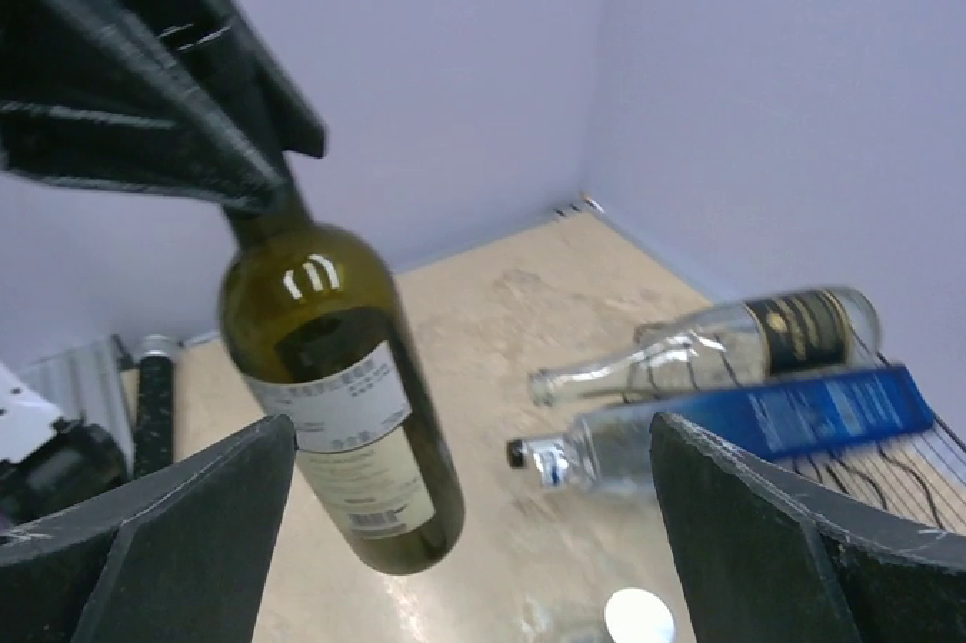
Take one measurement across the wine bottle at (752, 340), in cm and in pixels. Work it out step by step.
Actual span ≈ 30.1 cm
Endpoints: (531, 376), (878, 321)
Span in pixels = √((878 - 531)² + (376 - 321)²) = 351 px
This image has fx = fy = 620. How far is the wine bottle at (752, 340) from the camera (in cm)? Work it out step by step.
Distance = focal length · actual span / span in pixels = 620 · 30.1 / 351 = 53.2 cm
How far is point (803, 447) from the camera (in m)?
0.456
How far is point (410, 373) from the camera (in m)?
0.275
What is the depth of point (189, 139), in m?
0.186
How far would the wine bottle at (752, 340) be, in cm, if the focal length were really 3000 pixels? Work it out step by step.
Distance = focal length · actual span / span in pixels = 3000 · 30.1 / 351 = 257.3 cm
